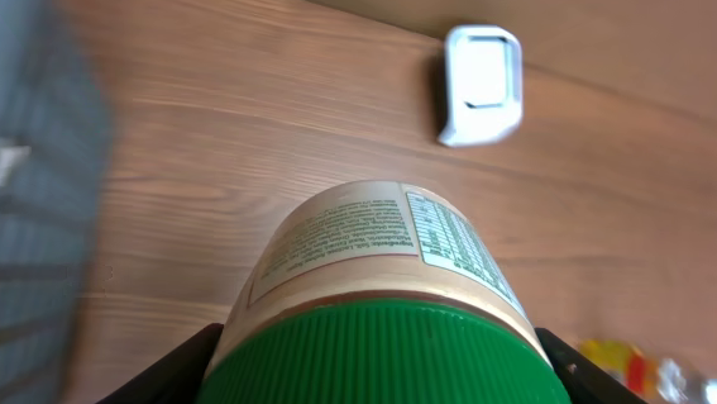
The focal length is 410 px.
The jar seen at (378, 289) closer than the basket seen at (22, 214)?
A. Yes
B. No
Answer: A.
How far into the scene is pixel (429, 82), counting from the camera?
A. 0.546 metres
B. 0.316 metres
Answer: A.
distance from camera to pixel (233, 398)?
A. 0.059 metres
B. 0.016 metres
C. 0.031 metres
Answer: A.
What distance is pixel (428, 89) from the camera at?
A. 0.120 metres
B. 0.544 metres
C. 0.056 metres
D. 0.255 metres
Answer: B.
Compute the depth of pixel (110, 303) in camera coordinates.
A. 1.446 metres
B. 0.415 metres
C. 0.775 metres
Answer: B.
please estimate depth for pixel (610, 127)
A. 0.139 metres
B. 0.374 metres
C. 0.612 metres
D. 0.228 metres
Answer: C.
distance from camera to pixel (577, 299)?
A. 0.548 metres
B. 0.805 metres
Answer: A.
